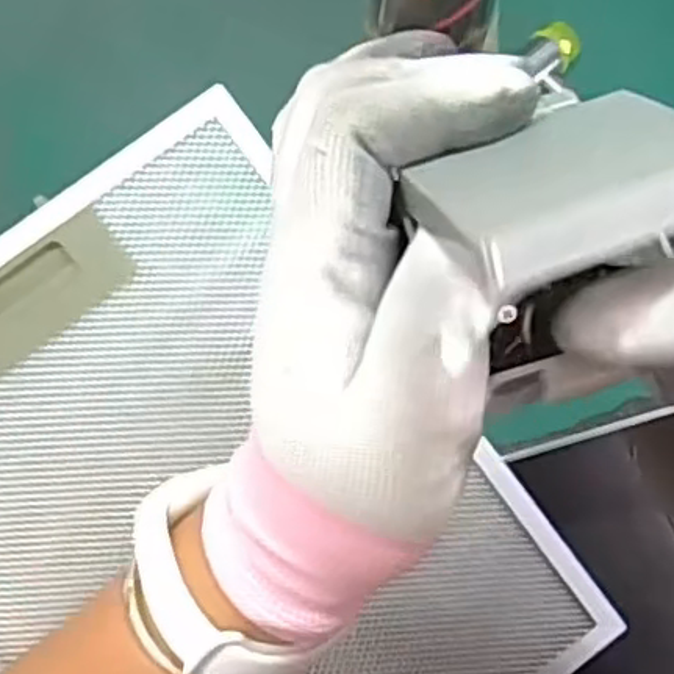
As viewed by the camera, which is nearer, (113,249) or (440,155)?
(440,155)

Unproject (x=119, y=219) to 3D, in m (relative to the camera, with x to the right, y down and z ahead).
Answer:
(-0.102, -0.056, 0.454)

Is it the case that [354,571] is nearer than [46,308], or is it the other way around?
[354,571]

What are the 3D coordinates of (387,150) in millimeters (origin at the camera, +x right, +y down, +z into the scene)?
(11, -41, 206)

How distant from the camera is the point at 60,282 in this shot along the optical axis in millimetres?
456

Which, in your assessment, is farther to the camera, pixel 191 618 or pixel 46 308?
pixel 46 308

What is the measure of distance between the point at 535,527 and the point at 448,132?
307 mm

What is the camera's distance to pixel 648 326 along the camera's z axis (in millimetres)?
194

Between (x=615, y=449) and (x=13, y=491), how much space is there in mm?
405

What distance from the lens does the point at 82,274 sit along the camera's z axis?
45.5 centimetres

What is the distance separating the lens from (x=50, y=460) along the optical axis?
1.518 feet

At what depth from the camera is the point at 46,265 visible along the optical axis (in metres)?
0.46

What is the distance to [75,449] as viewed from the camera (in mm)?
462

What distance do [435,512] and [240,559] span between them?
5.9 centimetres

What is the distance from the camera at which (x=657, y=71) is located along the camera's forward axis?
52.5 centimetres

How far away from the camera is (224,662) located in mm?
254

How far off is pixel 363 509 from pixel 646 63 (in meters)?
0.41

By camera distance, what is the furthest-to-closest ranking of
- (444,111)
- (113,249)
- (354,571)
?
(113,249)
(354,571)
(444,111)

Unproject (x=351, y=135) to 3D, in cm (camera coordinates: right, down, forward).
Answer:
(0.3, -4.4, 20.5)

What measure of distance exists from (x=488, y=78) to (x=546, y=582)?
12.94 inches

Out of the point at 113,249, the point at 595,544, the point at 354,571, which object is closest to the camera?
the point at 354,571

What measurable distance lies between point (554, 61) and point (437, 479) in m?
0.38

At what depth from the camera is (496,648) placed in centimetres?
47.2
